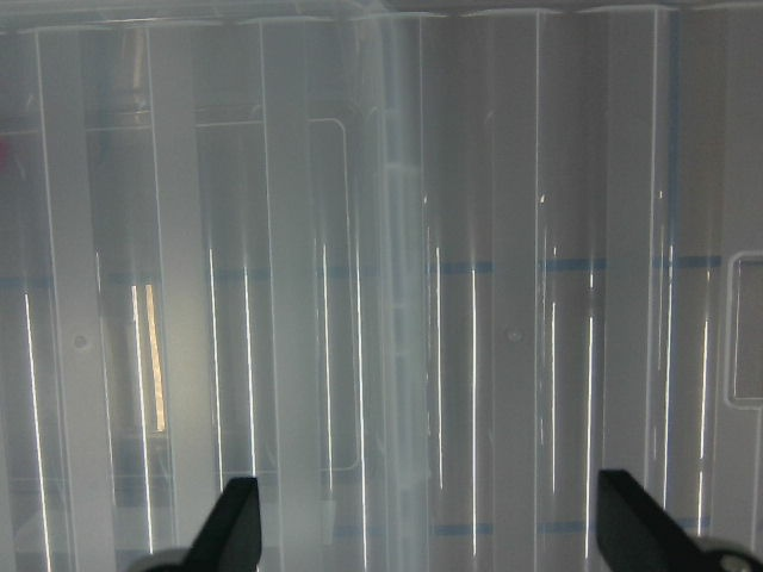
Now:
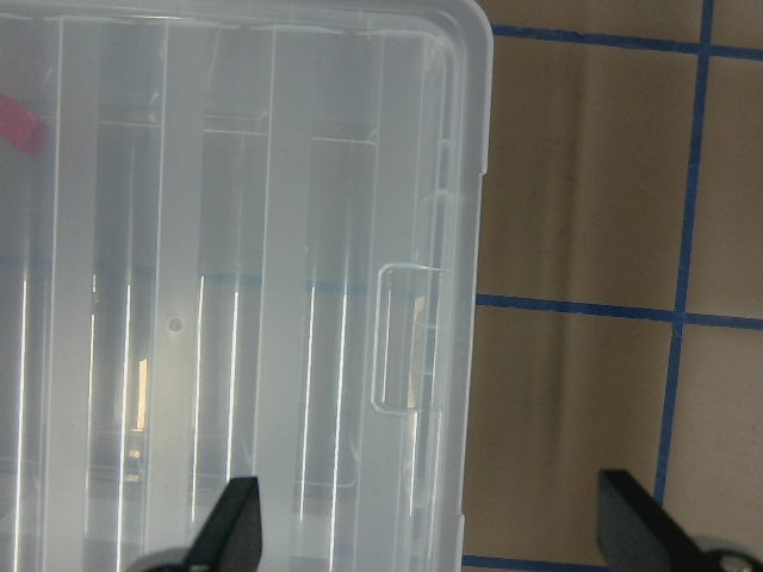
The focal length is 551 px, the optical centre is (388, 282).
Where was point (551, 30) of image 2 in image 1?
out of view
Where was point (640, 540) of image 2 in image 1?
on the gripper
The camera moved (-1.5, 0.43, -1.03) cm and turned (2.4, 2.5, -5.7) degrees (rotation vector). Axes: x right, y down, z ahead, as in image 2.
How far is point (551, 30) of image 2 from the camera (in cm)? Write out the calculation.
Match in image 1: out of view, so can't triangulate
Estimated depth ≈ 48.6 cm
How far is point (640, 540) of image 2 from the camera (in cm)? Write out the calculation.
Match in image 1: it moves with the camera, so can't triangulate
Estimated depth ≈ 12.1 cm
